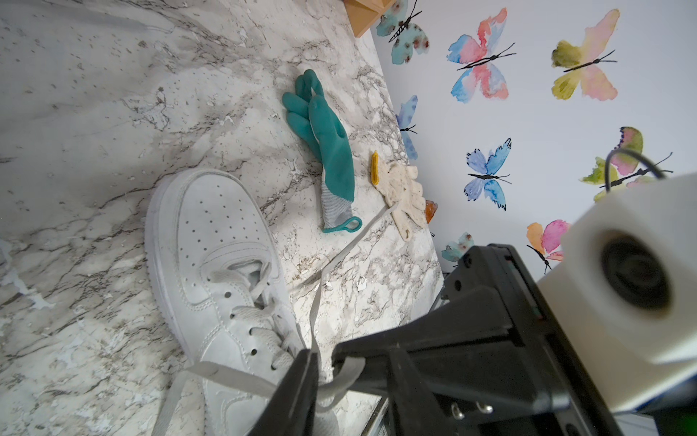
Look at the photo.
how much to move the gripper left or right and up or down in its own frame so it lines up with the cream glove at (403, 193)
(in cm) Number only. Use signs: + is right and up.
(11.0, -9.3)
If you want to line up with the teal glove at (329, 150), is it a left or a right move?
left
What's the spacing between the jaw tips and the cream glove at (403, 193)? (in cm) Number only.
44.3
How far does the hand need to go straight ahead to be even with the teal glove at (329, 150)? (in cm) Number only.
25.9
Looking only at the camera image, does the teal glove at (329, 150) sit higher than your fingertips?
yes
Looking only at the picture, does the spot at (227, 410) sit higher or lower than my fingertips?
lower
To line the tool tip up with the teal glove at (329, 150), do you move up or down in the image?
up
